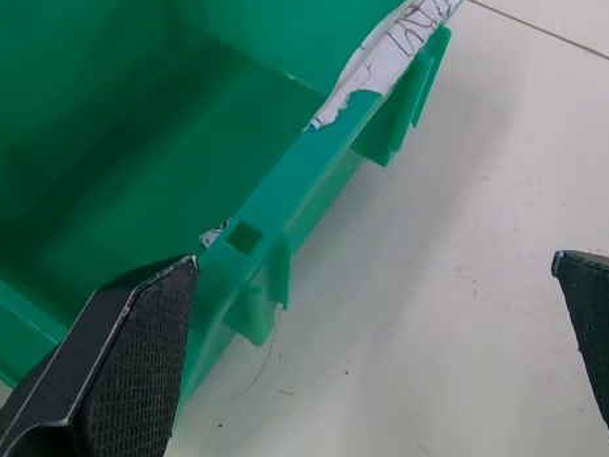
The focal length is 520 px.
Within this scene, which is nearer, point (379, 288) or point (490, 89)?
point (379, 288)

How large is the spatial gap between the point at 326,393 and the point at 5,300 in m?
0.103

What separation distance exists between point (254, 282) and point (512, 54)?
0.687 feet

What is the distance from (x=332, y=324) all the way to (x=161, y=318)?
0.114 m

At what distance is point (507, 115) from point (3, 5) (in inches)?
8.18

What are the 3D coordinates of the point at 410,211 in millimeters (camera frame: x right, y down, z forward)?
(44, -7, 214)

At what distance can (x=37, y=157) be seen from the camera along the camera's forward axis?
0.195 metres

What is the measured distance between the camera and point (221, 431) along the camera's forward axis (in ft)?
0.548

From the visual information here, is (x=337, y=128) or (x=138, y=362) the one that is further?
(x=337, y=128)

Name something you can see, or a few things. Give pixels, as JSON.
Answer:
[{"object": "green bin", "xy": [148, 121]}]

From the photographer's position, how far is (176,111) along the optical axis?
230 millimetres

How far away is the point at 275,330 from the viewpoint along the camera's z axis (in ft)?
0.607

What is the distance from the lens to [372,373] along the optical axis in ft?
0.591

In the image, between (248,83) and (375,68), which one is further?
(248,83)

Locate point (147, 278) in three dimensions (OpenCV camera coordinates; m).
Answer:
(-0.025, 0.008, 0.080)

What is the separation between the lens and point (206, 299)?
0.112 meters

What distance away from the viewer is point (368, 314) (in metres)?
0.191

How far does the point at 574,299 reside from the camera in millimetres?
96
